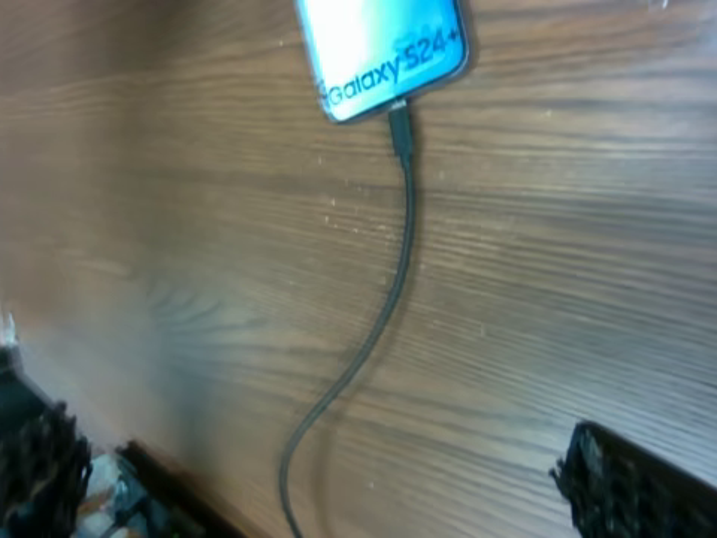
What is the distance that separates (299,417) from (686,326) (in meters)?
0.219

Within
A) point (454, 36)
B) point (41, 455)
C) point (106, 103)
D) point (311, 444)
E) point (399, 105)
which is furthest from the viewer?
point (106, 103)

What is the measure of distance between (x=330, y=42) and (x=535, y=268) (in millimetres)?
134

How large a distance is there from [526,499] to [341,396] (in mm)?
108

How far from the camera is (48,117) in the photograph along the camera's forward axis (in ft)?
1.527

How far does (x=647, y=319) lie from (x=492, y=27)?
11.8 cm

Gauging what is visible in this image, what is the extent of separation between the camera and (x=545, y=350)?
0.197m

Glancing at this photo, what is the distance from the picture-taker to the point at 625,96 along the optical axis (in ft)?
0.527

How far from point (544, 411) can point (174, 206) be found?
27.8 centimetres

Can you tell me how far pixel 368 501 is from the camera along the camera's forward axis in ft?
0.934

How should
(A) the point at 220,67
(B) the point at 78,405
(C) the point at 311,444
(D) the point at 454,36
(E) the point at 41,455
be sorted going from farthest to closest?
(B) the point at 78,405 > (C) the point at 311,444 > (A) the point at 220,67 > (D) the point at 454,36 > (E) the point at 41,455

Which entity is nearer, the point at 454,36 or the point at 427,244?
the point at 454,36

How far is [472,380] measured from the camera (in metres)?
0.221

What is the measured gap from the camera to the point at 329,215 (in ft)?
0.834

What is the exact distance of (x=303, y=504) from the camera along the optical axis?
32.8 centimetres

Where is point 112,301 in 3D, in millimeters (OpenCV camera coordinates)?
(-240, 31, 460)

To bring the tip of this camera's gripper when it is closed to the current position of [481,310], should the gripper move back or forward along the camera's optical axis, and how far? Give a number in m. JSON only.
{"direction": "forward", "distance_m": 0.116}

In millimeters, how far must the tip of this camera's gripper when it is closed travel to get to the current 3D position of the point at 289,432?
240

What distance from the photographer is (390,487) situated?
0.887 ft

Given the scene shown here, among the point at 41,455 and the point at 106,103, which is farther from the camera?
the point at 106,103

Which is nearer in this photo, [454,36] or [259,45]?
[454,36]

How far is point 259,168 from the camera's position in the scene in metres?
0.280

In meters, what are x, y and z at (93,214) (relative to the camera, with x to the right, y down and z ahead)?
(-0.251, -0.052, 0.444)

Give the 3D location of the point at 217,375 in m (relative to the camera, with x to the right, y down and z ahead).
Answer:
(-0.107, 0.081, 0.362)

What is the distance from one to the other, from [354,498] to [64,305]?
0.445 meters

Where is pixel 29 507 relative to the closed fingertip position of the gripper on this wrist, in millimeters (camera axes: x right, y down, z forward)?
(-47, 3, -21)

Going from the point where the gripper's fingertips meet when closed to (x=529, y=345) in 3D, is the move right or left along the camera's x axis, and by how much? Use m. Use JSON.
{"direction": "right", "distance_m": 0.074}
